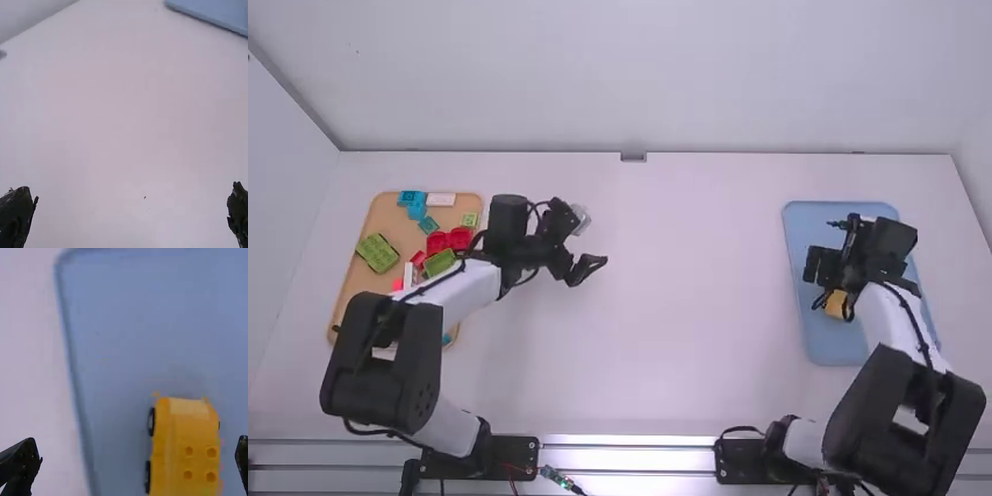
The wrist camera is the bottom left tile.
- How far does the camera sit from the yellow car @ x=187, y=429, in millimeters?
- Depth: 138 mm.
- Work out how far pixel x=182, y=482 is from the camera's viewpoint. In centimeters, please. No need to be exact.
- It's roughly 13 cm from the lens.
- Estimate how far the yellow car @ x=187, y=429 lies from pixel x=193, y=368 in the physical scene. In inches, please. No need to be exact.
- Roughly 3 in in a straight line.
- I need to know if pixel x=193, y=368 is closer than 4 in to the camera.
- No.
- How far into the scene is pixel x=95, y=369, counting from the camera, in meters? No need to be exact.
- It's about 0.21 m away.
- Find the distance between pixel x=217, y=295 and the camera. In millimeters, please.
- Its depth is about 220 mm.
